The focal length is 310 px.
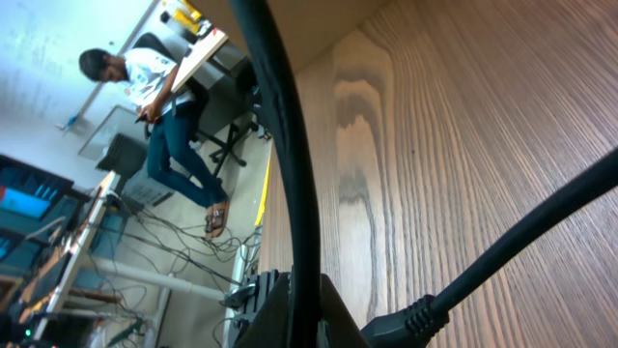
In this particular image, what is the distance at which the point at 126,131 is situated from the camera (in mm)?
2856

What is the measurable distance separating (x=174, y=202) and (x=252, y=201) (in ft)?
4.06

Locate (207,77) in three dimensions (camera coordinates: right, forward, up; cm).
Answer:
(-72.0, 227.8, 69.7)

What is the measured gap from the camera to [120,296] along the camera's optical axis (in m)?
2.18

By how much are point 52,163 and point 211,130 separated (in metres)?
1.92

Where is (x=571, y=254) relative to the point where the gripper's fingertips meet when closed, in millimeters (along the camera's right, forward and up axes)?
(179, 114, -20)

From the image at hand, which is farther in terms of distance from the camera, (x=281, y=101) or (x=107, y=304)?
(x=107, y=304)

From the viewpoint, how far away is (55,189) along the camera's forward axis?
1221mm

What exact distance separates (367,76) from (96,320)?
2.21 metres

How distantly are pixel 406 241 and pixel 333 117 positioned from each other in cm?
23.2

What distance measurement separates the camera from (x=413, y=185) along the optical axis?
0.32m

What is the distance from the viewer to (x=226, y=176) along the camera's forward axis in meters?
2.43

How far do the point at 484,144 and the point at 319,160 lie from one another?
0.710 feet

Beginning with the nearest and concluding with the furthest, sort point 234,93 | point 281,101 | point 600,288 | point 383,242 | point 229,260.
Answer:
point 281,101 → point 600,288 → point 383,242 → point 229,260 → point 234,93

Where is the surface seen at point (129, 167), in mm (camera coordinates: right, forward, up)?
(-1580, 2797, 52)

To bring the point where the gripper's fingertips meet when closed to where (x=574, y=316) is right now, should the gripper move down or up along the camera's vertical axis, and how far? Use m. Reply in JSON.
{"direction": "down", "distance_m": 0.055}

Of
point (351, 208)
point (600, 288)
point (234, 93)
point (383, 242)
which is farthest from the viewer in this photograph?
point (234, 93)

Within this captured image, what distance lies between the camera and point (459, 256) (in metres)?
0.26

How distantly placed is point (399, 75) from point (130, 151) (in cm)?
294.7

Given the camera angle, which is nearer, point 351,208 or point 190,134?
point 351,208

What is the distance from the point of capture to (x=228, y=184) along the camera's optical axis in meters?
2.36

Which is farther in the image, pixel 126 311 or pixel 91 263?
pixel 126 311

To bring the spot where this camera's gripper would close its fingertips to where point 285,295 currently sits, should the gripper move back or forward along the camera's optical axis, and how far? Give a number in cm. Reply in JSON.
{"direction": "back", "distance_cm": 1.9}

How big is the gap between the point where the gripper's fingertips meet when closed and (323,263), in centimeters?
26.9

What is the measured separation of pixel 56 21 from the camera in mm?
2222

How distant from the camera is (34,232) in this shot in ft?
5.13

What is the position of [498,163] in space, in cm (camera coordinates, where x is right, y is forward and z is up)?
(16.7, 26.9, 0.8)
